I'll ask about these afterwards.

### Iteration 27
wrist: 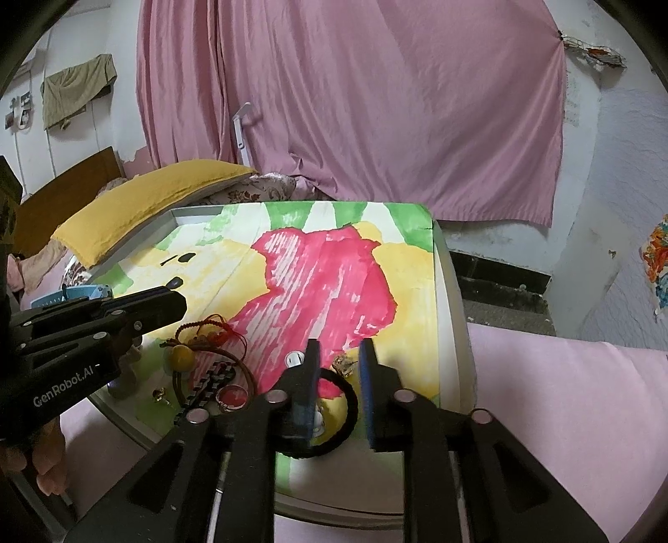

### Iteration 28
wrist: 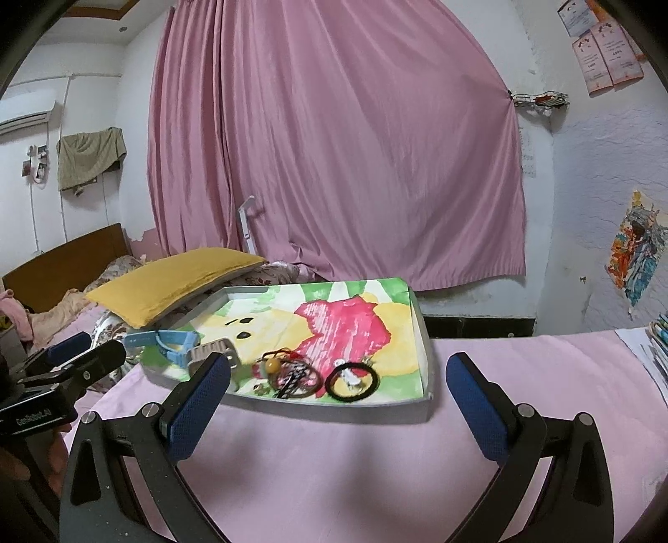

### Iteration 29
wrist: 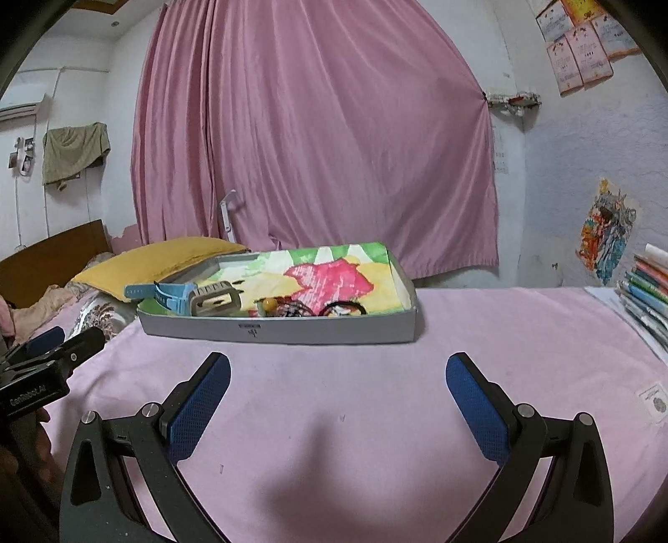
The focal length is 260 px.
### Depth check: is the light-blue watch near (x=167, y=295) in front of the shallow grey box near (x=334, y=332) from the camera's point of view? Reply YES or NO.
NO

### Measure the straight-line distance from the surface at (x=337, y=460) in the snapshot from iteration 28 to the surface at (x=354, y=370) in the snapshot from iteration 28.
Just about 112 millimetres.

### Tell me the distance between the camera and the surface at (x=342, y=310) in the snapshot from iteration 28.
It's about 395 millimetres away.

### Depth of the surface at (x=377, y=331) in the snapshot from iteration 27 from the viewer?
Somewhere near 174 millimetres.

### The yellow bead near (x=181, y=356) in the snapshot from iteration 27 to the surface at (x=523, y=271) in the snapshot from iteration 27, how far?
They're about 1498 millimetres apart.

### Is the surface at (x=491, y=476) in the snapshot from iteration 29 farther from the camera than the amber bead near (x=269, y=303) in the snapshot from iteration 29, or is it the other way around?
That's the amber bead near (x=269, y=303) in the snapshot from iteration 29.

